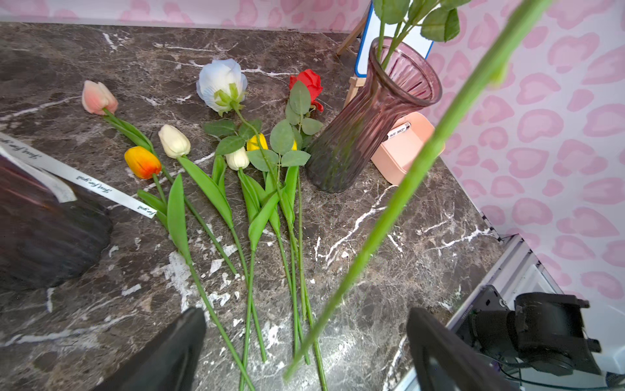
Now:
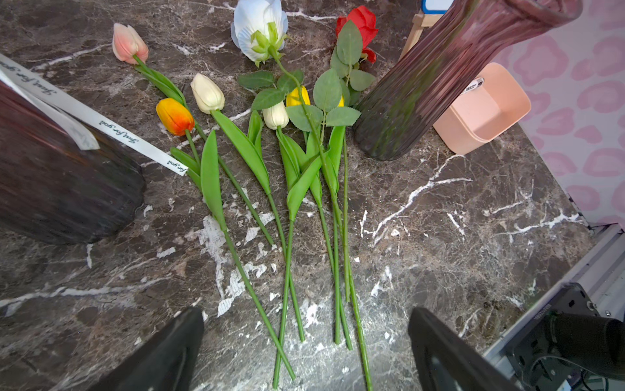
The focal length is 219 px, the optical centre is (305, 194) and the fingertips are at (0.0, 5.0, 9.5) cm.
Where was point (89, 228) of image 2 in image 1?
[53, 271]
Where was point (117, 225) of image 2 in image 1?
[81, 266]
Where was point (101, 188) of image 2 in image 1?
[66, 231]
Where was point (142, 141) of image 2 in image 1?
[112, 189]
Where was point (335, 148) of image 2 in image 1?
[291, 185]
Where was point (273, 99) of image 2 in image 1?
[235, 146]
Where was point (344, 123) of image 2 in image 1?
[297, 163]
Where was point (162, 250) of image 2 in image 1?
[128, 287]
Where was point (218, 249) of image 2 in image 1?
[183, 283]
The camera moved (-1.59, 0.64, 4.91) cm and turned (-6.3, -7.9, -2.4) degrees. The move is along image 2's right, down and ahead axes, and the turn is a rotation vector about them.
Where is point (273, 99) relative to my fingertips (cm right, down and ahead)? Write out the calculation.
In image 1: (235, 146)
Lens distortion: small, but non-square pixels can throw off triangulation
Depth ~ 29.0 cm
Right of the camera ~ -4.2 cm
Down from the camera ~ -11.8 cm
Offset = (right, down, depth) - fingertips = (-4.2, -11.8, 29.0) - (0.0, 5.0, 9.5) = (-4.2, -16.8, 19.5) cm
If I closed now, would that point be between the fingertips? no
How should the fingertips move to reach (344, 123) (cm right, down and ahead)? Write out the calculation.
In image 1: (297, 163)
Lens distortion: small
Without the rotation = (297, 163) rotated by (6.3, 7.9, 2.4) degrees = (329, 138)
Shift in x = 329 - 344 = -15 px
Pixels from centre = 329 - 305 = 24 px
Depth = (focal length * move right - pixels from centre * move ahead) / shift = (219 * (-1.59) - 24 * 4.91) / (-15) = (-348.21 - 117.84) / (-15) = -466.05 / (-15) = 31.1 cm
Right of the camera ~ 5.6 cm
Down from the camera ~ -9.5 cm
Offset = (right, down, depth) - fingertips = (5.6, -9.5, 31.1) - (0.0, 5.0, 9.5) = (5.6, -14.5, 21.6) cm
If I closed now, would that point be between the fingertips? no
